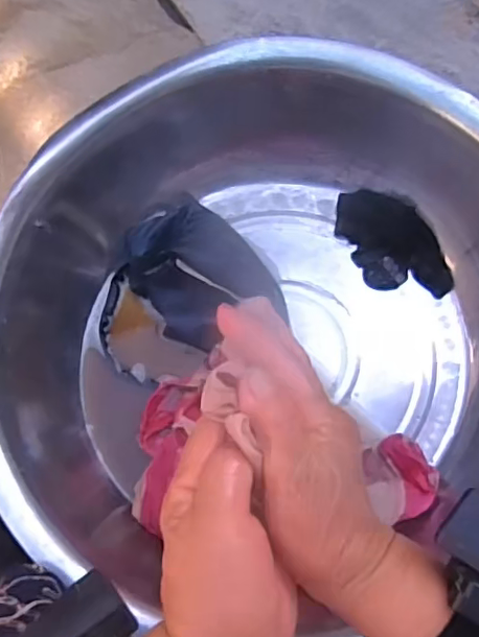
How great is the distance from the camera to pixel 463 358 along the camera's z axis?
73.9 cm

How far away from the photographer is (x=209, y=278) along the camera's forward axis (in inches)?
30.93

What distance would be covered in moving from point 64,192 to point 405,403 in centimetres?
48.7

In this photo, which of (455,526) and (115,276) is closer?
(455,526)

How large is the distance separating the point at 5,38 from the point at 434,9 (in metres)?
0.702

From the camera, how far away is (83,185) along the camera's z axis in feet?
2.368

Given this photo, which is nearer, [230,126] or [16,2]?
[230,126]

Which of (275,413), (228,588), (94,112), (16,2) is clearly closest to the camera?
(228,588)

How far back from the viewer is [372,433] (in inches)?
28.53

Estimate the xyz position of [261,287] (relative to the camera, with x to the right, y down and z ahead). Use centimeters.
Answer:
(3.1, -3.9, 78.0)

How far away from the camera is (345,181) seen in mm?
817

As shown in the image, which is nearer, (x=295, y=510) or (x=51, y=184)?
(x=295, y=510)

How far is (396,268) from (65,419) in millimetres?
467

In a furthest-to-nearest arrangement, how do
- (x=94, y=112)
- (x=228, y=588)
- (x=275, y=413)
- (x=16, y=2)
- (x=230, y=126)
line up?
(x=16, y=2) > (x=230, y=126) > (x=94, y=112) > (x=275, y=413) > (x=228, y=588)

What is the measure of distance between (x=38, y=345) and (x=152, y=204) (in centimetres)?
24.7

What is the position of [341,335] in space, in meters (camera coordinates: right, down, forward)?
(0.136, 0.024, 0.771)

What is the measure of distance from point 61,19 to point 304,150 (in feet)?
1.500

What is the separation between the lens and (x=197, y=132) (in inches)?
29.59

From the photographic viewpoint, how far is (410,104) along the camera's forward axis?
69.8 cm

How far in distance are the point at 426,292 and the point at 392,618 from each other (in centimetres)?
58.7

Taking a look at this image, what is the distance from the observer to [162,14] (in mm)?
990

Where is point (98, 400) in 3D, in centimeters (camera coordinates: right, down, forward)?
(-17.6, 10.5, 74.3)

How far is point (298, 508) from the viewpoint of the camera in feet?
0.828
